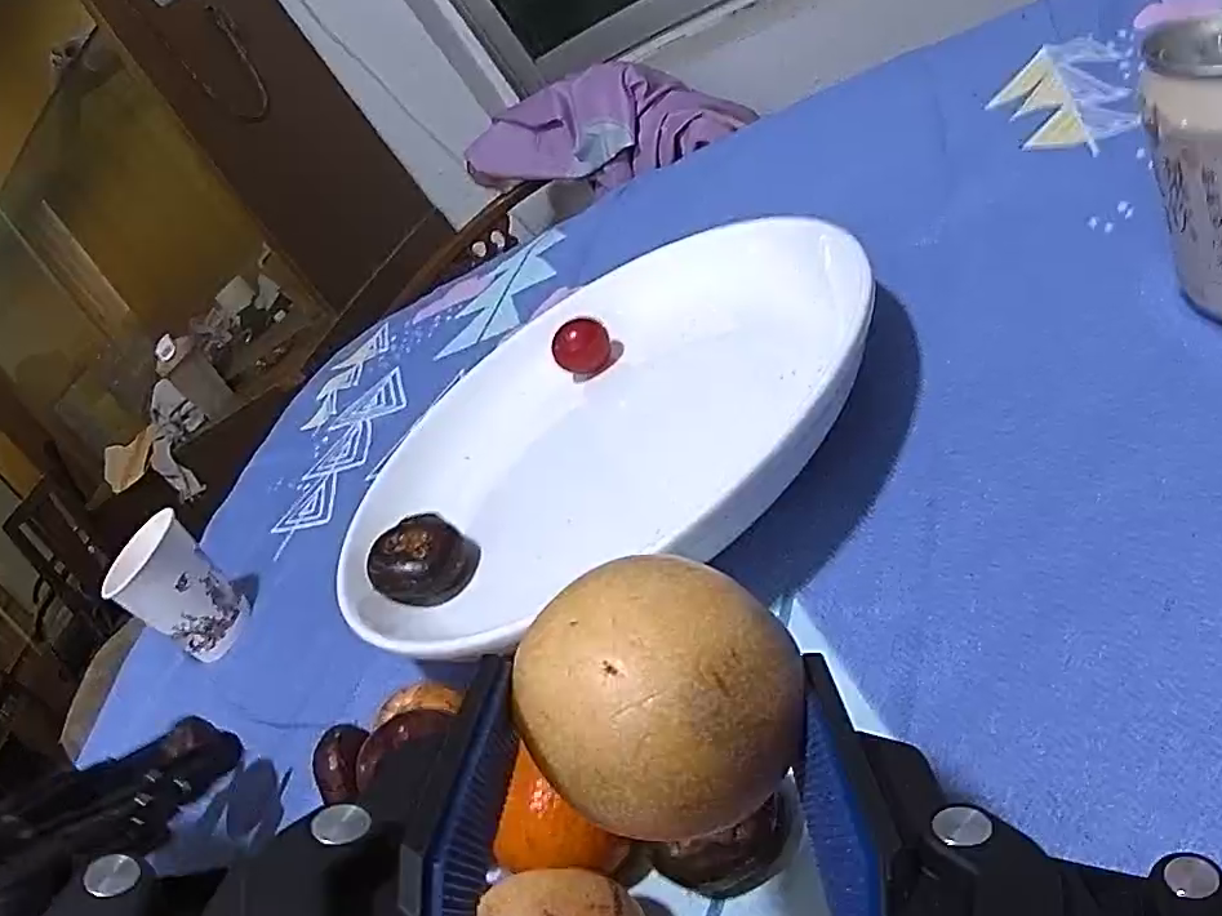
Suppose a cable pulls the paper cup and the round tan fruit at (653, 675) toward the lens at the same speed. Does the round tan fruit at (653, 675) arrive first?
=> Yes
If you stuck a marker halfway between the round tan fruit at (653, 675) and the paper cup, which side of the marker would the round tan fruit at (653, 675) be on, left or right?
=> Right
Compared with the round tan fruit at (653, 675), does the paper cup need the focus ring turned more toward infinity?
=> Yes
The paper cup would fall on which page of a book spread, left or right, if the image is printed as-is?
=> Left
